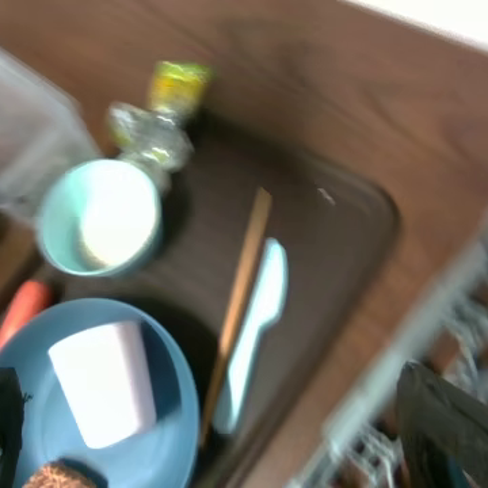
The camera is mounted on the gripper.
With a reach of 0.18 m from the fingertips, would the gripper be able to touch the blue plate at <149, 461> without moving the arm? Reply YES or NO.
NO
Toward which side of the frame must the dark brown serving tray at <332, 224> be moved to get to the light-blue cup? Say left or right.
left
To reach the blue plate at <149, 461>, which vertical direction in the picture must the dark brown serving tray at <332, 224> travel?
down
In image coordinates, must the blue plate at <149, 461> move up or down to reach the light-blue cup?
up
